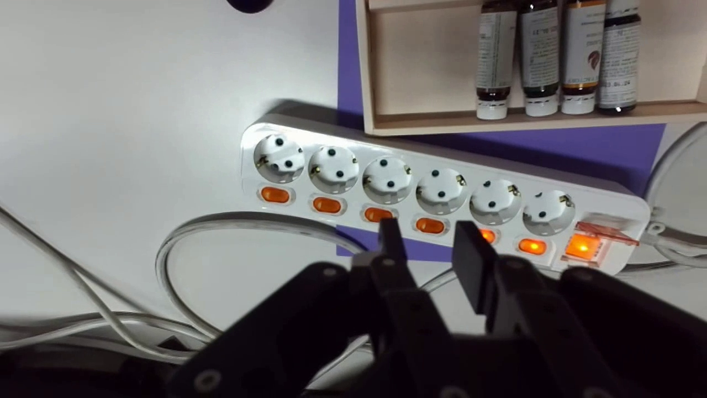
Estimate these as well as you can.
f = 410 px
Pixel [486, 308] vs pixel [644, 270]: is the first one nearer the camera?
yes

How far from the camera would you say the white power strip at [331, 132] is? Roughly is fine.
12 inches

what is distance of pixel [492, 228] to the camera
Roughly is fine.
13 inches

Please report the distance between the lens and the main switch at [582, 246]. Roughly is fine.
13 inches

